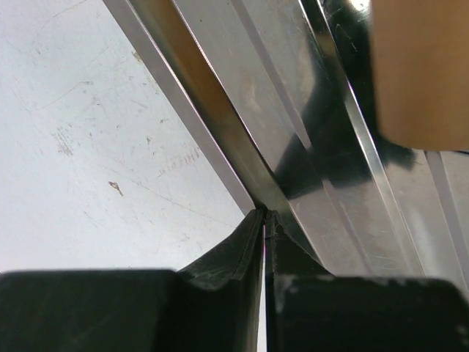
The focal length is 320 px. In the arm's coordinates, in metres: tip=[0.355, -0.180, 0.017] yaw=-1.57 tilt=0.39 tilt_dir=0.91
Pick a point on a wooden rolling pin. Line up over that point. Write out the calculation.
Wooden rolling pin: pixel (450, 53)
Going straight down, the gripper lands at: (270, 206)
Gap right in the image ~ 0.052 m
Gap up in the image ~ 0.086 m
Image right, in the arm's axes = (cos(yaw), sin(yaw)) = (cos(-1.57), sin(-1.57)) = (0.001, -1.000)
Image up, in the arm's axes = (-sin(yaw), cos(yaw)) = (1.000, 0.001)
Move = gap right * image right + gap up * image up = 0.052 * (0.001, -1.000) + 0.086 * (1.000, 0.001) = (0.086, -0.052) m
Target = tip + move = (0.355, -0.180) + (0.086, -0.052) = (0.441, -0.232) m
Length of the move = sqrt(0.086**2 + (-0.052)**2) = 0.100 m
Lined up already (within 0.02 m)? 0.100 >= 0.02, so no
